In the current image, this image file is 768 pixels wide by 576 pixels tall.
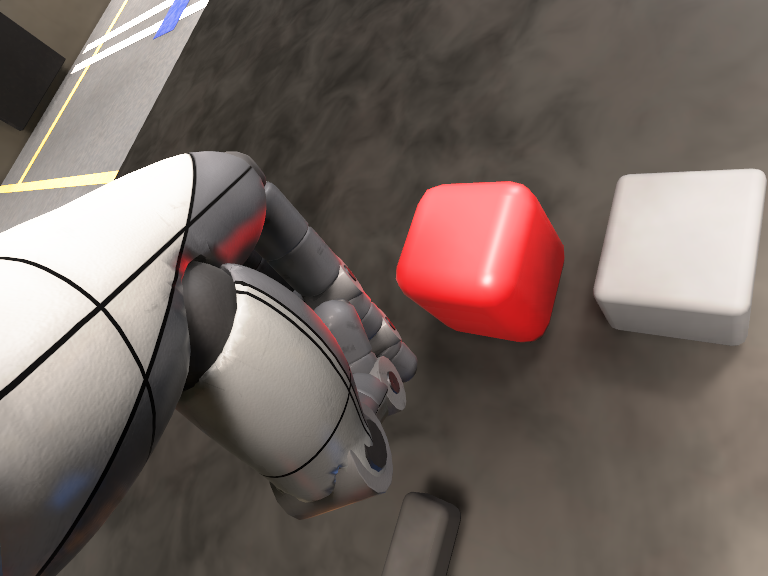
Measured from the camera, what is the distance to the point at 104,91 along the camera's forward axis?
4371 mm

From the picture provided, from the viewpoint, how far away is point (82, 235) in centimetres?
7.0

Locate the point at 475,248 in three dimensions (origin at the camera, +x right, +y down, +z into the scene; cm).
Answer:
(4.8, -2.1, 24.5)

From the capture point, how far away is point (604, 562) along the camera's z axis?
0.237 m

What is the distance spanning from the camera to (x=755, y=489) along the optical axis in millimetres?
217

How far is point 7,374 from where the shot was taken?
52 mm

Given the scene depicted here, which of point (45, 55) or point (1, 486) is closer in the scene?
point (1, 486)

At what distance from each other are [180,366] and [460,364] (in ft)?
0.878

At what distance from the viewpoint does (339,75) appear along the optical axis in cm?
55.9

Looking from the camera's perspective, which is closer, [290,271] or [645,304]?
[290,271]

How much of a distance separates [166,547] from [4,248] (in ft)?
1.438

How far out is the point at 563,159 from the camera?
1.125 feet

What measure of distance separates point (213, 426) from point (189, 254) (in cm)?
3.2

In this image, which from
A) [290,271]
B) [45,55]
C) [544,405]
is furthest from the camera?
[45,55]

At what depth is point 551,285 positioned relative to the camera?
282 millimetres

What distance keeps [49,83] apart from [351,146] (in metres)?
6.554

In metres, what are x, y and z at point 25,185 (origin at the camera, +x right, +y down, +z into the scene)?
(-3.513, -1.004, 4.598)

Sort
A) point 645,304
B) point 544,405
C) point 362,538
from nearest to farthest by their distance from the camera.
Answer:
point 645,304 < point 544,405 < point 362,538

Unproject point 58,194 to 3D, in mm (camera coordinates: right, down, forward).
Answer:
(-2704, -777, 3899)

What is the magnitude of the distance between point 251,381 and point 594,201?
0.295m

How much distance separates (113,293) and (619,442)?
0.264 m

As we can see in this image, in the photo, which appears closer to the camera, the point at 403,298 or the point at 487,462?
the point at 487,462

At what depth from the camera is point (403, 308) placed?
370 millimetres
